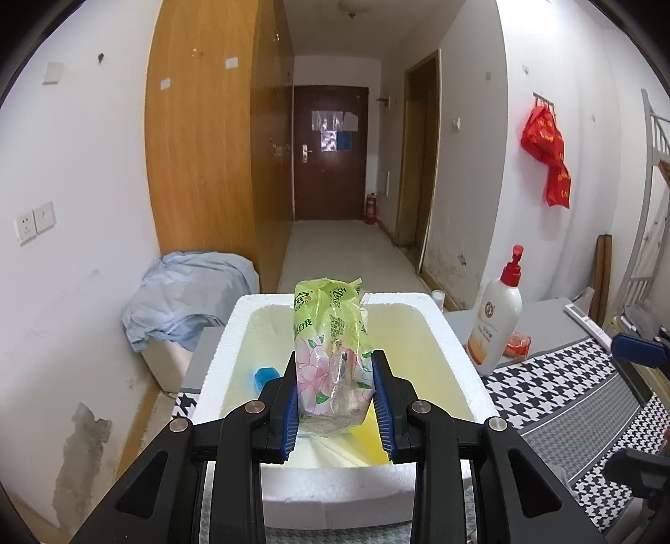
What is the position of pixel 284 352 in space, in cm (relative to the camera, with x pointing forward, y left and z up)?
(24.1, 5.0, -5.9)

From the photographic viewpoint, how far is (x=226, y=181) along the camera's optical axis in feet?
3.531

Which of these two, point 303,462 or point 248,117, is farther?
point 248,117

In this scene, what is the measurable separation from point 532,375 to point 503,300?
17.4 centimetres

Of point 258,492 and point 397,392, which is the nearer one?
point 258,492

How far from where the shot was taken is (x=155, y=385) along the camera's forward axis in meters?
1.049

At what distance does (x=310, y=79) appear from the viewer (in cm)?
265.6

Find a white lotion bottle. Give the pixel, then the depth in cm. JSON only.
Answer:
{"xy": [495, 322], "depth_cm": 30.4}

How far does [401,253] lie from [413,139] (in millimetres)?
1256

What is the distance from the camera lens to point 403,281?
7.134 feet

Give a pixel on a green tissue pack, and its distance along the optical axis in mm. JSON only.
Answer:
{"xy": [331, 334], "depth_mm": 111}

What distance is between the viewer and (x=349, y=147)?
10.609ft

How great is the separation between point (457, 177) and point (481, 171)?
0.274 meters

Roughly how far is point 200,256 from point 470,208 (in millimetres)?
1600

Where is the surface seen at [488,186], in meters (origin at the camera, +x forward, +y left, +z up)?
(1.203, -0.863, 0.599)

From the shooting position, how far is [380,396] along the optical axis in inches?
3.53

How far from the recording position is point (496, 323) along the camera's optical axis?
11.93 inches

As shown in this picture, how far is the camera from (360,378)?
0.102 metres

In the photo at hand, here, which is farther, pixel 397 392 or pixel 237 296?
pixel 237 296
